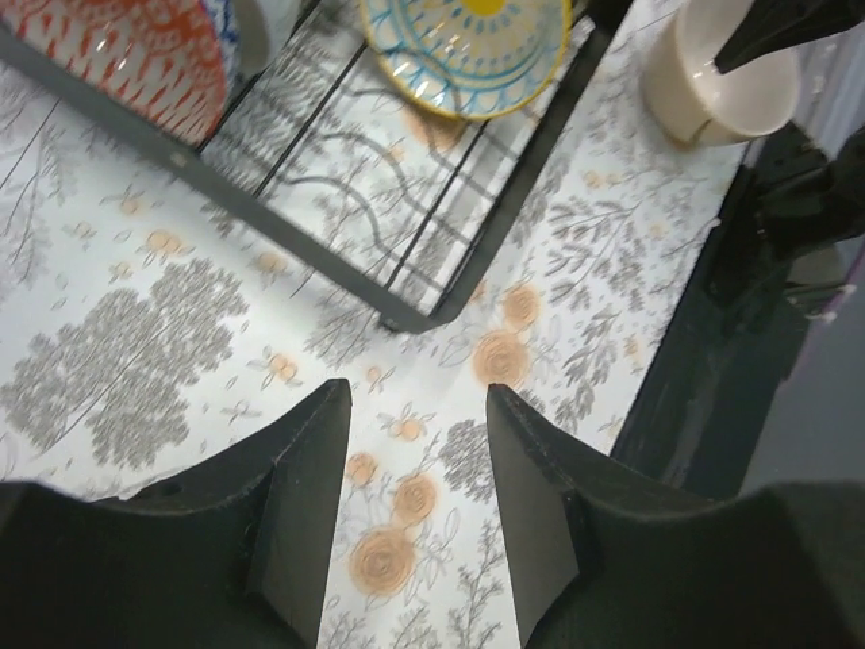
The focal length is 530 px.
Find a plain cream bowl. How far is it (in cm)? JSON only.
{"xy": [704, 107], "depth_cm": 36.5}
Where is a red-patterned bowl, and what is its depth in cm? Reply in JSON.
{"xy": [149, 53], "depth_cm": 23.2}
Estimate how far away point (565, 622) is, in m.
0.07
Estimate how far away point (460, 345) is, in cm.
35.0
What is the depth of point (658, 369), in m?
0.40
